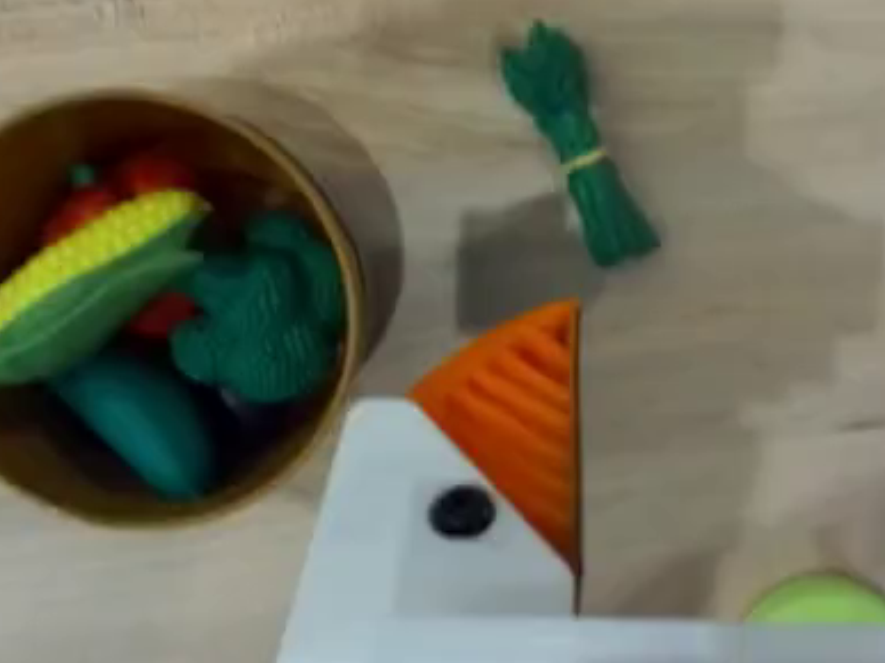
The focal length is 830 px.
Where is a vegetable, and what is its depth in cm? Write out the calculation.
Position in the image: (581, 142)
Edges: (528, 29), (621, 260)
Size in pixels = √((621 − 528)² + (260 − 29)²) = 249 px
True size ≈ 9.8 cm
Distance from the camera = focal length × true size / size in pixels = 830 × 9.8 / 249 = 32.7 cm
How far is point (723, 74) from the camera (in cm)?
35.1
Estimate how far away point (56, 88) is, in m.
0.336
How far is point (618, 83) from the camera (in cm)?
34.9
